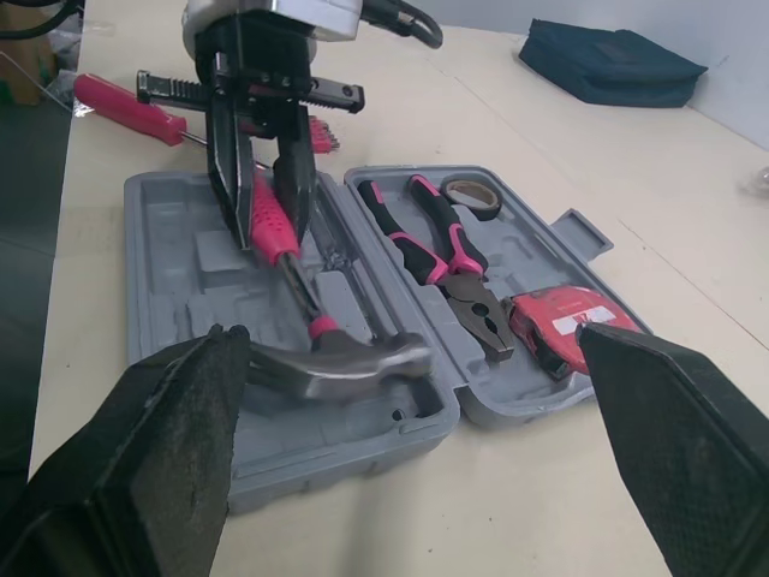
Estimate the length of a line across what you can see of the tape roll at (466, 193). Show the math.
True size ≈ 4.3 cm
Edges: (447, 181), (497, 212)
Apparent size = √((497 − 447)² + (212 − 181)²) = 59 px
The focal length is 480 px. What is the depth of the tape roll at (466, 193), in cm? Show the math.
Distance = focal length × true size / apparent size = 480 × 4.3 / 59 = 35.0 cm
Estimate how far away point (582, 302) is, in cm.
24.9
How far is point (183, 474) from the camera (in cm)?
6.5
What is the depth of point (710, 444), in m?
0.062
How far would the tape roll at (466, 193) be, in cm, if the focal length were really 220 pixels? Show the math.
Distance = focal length × true size / apparent size = 220 × 4.3 / 59 = 16.0 cm
